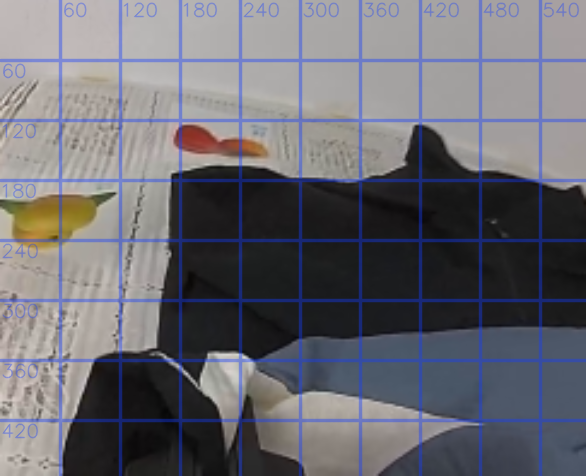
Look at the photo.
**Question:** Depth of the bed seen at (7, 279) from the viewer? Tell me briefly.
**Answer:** It's 28.0 centimetres away.

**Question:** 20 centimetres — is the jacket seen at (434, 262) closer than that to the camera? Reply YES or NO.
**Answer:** NO.

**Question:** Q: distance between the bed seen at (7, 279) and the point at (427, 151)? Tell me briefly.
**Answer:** Roughly 39.0 centimetres in a straight line.

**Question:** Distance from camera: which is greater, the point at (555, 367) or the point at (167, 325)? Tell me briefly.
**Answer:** It's the point at (555, 367).

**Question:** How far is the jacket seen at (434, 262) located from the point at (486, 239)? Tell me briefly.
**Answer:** Looks like 7.7 centimetres.

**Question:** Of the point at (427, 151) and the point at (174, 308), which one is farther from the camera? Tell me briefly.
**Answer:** That's the point at (427, 151).

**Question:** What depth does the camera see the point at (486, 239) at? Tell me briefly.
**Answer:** Looks like 45.0 centimetres.

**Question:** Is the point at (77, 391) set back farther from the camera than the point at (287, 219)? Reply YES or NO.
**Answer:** NO.

